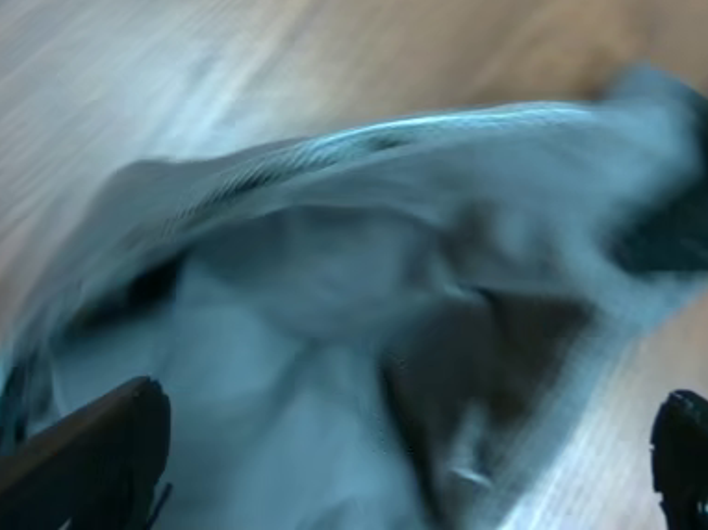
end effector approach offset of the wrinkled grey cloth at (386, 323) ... 0.21 m
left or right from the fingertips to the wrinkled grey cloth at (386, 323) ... Left
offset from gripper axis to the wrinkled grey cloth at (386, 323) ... 0.02 m left, 0.14 m down
